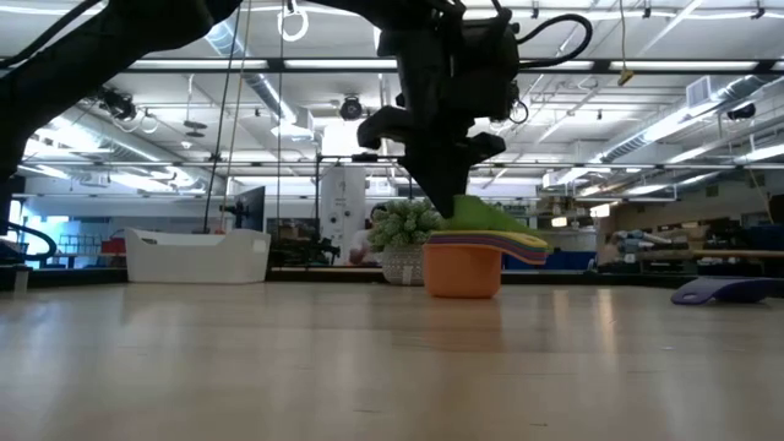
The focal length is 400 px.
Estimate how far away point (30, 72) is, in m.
0.38
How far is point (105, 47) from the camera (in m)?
0.39
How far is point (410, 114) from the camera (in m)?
0.36
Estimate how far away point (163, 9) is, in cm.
38.8
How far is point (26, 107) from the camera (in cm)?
37.8
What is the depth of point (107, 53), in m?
0.39
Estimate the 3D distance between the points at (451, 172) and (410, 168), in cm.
4.5
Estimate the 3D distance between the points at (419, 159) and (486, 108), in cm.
8.5
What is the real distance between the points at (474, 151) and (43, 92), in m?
0.42
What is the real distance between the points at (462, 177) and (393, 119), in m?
0.11
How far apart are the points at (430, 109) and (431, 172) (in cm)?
6.2
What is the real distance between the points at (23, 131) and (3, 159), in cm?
3.3
